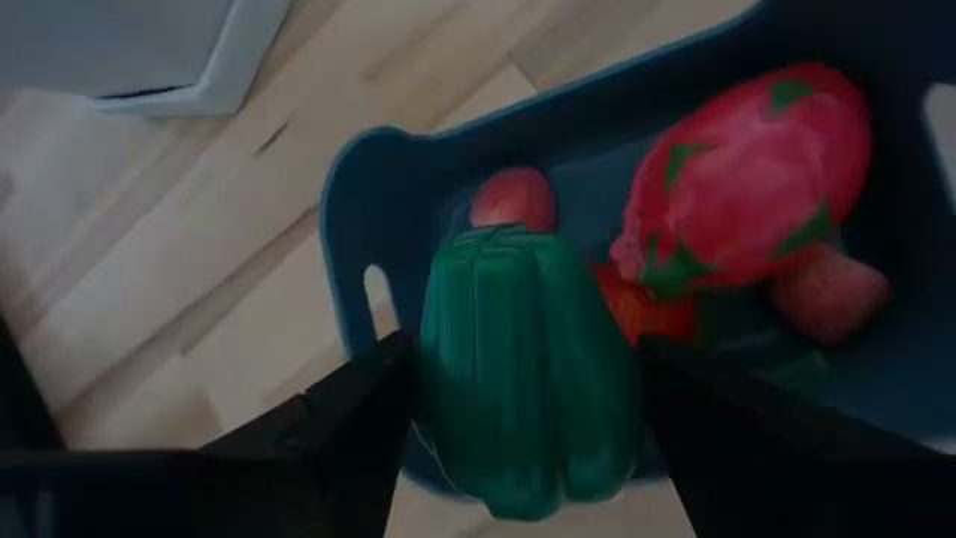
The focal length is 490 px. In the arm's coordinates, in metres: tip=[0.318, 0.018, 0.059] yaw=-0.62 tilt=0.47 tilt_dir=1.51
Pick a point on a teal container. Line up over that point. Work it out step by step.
Teal container: at (351, 195)
Spot straight below the gripper: (526, 357)
Gap right in the image ≈ -0.054 m
Gap up in the image ≈ 0.044 m
Image right, in the arm's axes = (cos(yaw), sin(yaw)) = (cos(-0.62), sin(-0.62)) = (0.814, -0.581)
Image up, in the arm's axes = (-sin(yaw), cos(yaw)) = (0.581, 0.814)
Move = gap right * image right + gap up * image up = -0.054 * (0.814, -0.581) + 0.044 * (0.581, 0.814) = (-0.018, 0.067) m
New position = tip + move = (0.318, 0.018) + (-0.018, 0.067) = (0.300, 0.085) m
Distance to move = sqrt((-0.018)^2 + 0.067^2) = 0.069 m
Lined up before moving (within 0.02 m)? 0.069 >= 0.02, so no
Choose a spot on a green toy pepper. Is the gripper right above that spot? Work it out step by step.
Green toy pepper: at (522, 322)
Spot straight below the gripper: (526, 357)
Gap right in the image ≈ 0.004 m
Gap up in the image ≈ 0.009 m
Image right, in the arm's axes = (cos(yaw), sin(yaw)) = (cos(-0.62), sin(-0.62)) = (0.814, -0.581)
Image up, in the arm's axes = (-sin(yaw), cos(yaw)) = (0.581, 0.814)
Move = gap right * image right + gap up * image up = 0.004 * (0.814, -0.581) + 0.009 * (0.581, 0.814) = (0.008, 0.005) m
New position = tip + move = (0.318, 0.018) + (0.008, 0.005) = (0.326, 0.023) m
Distance to move = sqrt(0.008^2 + 0.005^2) = 0.009 m
Lined up (within 0.02 m)? 0.009 < 0.02, so yes
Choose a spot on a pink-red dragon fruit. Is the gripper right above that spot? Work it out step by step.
Pink-red dragon fruit: at (749, 172)
Spot straight below the gripper: (526, 357)
Gap right in the image ≈ 0.051 m
Gap up in the image ≈ 0.042 m
Image right, in the arm's axes = (cos(yaw), sin(yaw)) = (cos(-0.62), sin(-0.62)) = (0.814, -0.581)
Image up, in the arm's axes = (-sin(yaw), cos(yaw)) = (0.581, 0.814)
Move = gap right * image right + gap up * image up = 0.051 * (0.814, -0.581) + 0.042 * (0.581, 0.814) = (0.066, 0.005) m
New position = tip + move = (0.318, 0.018) + (0.066, 0.005) = (0.384, 0.023) m
Distance to move = sqrt(0.066^2 + 0.005^2) = 0.066 m
Lined up (within 0.02 m)? 0.066 >= 0.02, so no
